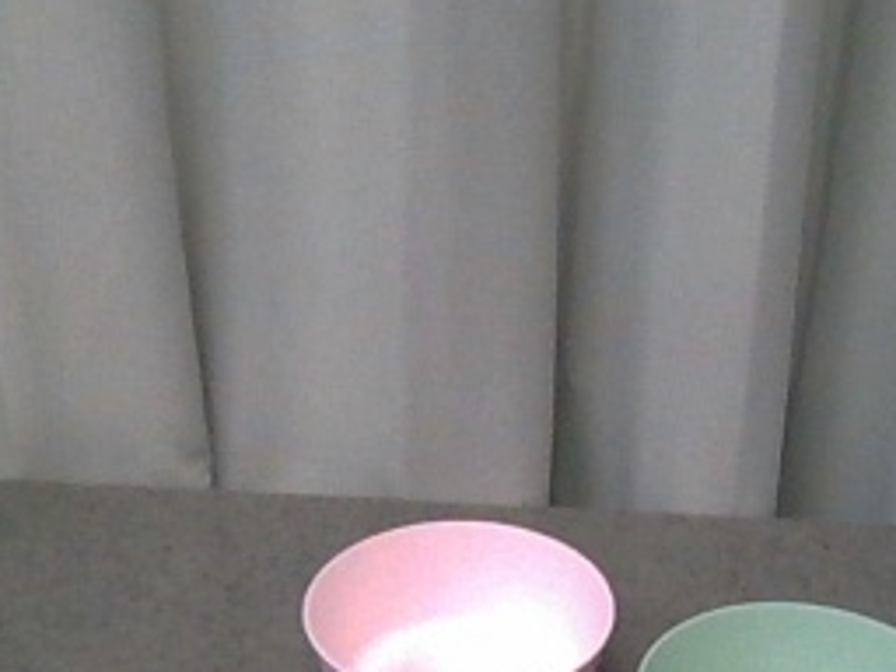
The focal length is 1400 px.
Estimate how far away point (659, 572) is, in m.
0.642
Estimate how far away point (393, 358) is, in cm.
65.7
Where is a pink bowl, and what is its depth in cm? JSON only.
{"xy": [460, 635], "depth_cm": 58.7}
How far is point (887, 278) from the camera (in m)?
0.651
